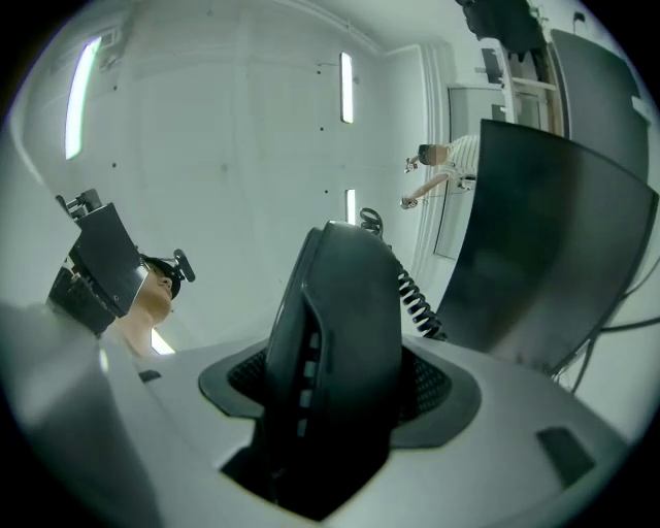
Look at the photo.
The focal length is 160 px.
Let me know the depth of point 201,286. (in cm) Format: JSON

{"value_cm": 181}

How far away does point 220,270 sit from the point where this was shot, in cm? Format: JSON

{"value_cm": 194}

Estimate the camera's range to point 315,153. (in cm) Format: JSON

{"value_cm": 225}

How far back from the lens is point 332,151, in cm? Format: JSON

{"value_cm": 243}

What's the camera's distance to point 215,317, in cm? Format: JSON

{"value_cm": 205}

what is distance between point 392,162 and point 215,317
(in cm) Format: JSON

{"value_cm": 437}

